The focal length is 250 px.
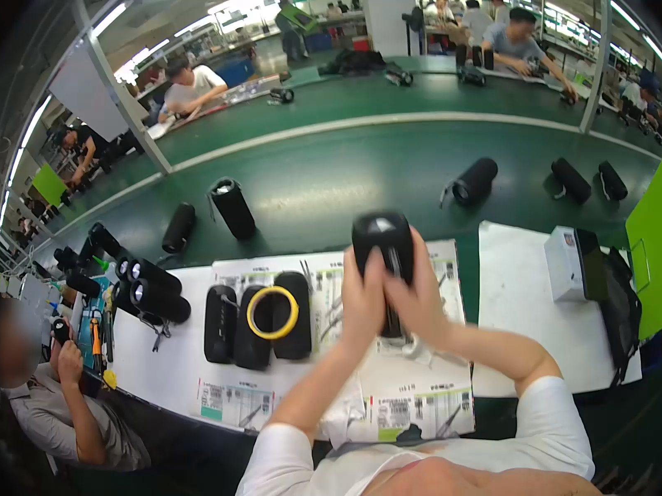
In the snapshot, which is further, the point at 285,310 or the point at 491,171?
the point at 491,171

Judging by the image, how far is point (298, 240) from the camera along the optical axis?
58.7cm

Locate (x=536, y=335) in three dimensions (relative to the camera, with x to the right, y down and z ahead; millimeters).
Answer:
(405, 171, 355)

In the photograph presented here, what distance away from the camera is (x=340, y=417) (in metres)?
0.356

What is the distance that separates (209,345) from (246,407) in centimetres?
14.0

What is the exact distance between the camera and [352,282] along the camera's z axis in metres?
0.282

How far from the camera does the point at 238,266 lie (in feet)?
1.865

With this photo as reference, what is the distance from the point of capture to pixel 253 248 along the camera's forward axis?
1.998 feet

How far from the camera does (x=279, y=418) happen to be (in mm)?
295

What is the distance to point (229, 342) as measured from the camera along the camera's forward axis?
429 millimetres

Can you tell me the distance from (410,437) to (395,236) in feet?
1.093

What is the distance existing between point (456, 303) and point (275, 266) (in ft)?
1.247

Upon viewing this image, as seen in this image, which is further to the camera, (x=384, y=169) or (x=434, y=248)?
(x=384, y=169)

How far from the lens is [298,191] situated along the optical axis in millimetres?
684

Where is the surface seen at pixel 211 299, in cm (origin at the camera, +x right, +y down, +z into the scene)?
(-24.1, 10.3, 46.4)

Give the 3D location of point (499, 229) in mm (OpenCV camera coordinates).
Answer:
(380, -44, 482)

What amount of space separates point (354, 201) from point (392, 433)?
0.519m

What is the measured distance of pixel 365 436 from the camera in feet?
1.095

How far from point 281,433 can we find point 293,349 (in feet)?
0.531

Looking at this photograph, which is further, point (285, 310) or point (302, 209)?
point (302, 209)

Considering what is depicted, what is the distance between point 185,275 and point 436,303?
59.6cm
